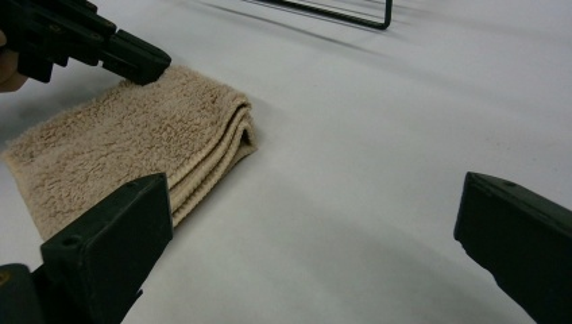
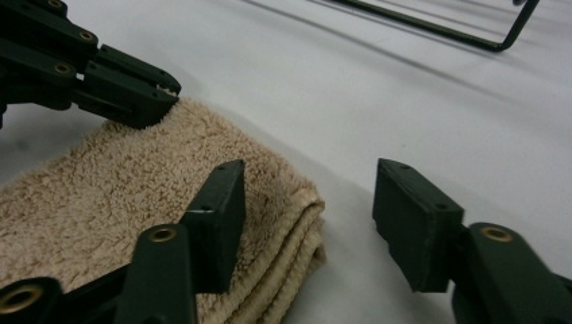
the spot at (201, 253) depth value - 66 millimeters
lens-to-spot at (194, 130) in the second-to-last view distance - 171 millimeters
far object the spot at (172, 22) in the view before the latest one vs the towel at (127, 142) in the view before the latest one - the spot at (172, 22) in the view before the latest one
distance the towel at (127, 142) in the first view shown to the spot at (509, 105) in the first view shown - 216 millimeters
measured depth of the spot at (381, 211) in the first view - 136 millimeters
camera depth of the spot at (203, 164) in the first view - 158 millimeters
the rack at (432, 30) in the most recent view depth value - 158 millimeters
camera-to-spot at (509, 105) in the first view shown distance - 155 millimeters
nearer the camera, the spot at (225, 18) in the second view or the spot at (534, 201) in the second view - the spot at (534, 201) in the second view
